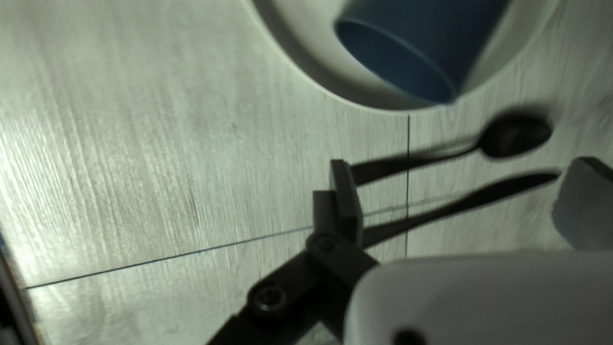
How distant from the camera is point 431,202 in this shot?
33.5 centimetres

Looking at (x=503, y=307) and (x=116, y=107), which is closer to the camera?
(x=503, y=307)

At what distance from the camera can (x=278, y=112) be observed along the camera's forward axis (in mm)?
270

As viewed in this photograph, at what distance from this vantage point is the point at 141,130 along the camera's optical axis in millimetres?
251

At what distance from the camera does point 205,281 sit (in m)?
0.306

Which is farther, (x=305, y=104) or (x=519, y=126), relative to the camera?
(x=519, y=126)

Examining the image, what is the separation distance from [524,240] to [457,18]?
292mm

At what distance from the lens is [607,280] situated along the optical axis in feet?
0.253

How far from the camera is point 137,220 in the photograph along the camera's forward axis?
0.898 feet

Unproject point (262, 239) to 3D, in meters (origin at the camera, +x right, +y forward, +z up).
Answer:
(-0.036, 0.305, -0.056)

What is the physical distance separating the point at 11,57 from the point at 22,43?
1.1cm

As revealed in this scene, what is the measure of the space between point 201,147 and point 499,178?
0.887 feet

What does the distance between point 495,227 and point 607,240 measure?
261 millimetres

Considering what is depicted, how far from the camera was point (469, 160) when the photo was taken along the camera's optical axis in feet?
1.076

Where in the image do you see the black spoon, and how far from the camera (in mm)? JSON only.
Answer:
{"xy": [516, 134], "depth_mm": 317}

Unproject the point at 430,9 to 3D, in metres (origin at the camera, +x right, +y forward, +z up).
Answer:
(0.062, 0.182, 0.081)

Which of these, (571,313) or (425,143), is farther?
(425,143)

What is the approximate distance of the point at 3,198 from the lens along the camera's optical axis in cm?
24.5
